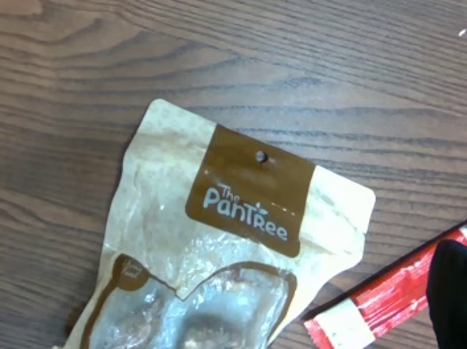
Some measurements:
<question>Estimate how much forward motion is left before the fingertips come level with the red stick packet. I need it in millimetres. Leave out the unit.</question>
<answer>117</answer>
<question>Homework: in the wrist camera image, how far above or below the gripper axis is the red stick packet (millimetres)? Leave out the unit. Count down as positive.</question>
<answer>151</answer>
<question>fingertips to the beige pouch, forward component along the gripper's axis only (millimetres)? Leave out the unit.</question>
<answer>122</answer>
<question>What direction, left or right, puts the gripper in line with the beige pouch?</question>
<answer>right</answer>
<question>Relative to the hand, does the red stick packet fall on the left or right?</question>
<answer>right</answer>
